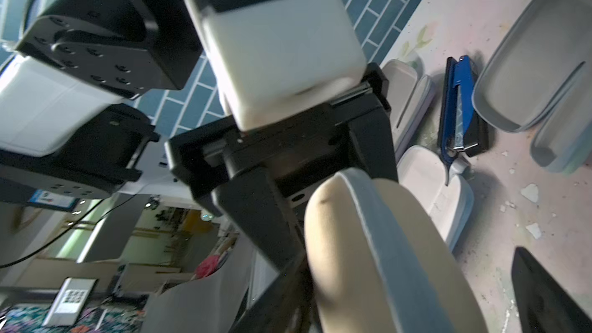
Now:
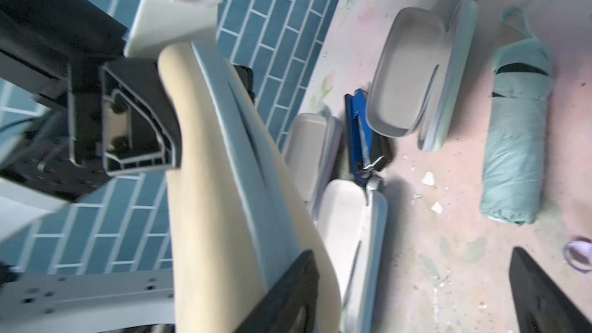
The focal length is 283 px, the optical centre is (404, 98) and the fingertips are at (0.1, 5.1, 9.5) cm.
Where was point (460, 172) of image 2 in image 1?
[579, 206]
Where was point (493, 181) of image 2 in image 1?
out of view
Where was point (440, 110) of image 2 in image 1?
[587, 132]
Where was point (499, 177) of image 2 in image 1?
out of view
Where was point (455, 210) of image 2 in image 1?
[560, 245]
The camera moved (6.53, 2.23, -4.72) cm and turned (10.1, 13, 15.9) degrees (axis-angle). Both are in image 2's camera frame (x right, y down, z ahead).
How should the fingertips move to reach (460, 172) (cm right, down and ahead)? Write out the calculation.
Match in image 1: (579, 206)
Lens distortion: small
With the camera's turn undone = (579, 206) rotated by (-10.1, -13, -15.9) degrees = (536, 208)
Parallax in x = 536 − 460 = 76 px
Pixels from centre = 536 − 404 = 132 px
Depth = (focal length × move right − pixels from centre × move ahead) ÷ parallax = (283 × 6.53 − 132 × (-4.72)) ÷ 76 = (1847.99 − (-623.04)) ÷ 76 = 2471.03 ÷ 76 = 32.5 cm
Right of the camera ≈ 6.4 cm
Down from the camera ≈ 7.9 cm
Offset = (right, down, depth) − fingertips = (6.4, 7.9, 32.5) − (0.1, 5.1, 9.5) = (6.3, 2.8, 23.0) cm
Would closing now pinch that exact spot? no
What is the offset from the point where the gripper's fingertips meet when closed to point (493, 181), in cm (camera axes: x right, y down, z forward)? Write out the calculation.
Match in image 1: out of view, so can't triangulate
Estimated depth ≈ 25.7 cm
Right of the camera ≈ 8.0 cm
Down from the camera ≈ 7.0 cm
Offset = (right, down, depth) − fingertips = (8.0, 7.0, 25.7) − (0.1, 5.1, 9.5) = (7.9, 1.9, 16.2) cm
Would closing now pinch that exact spot? no
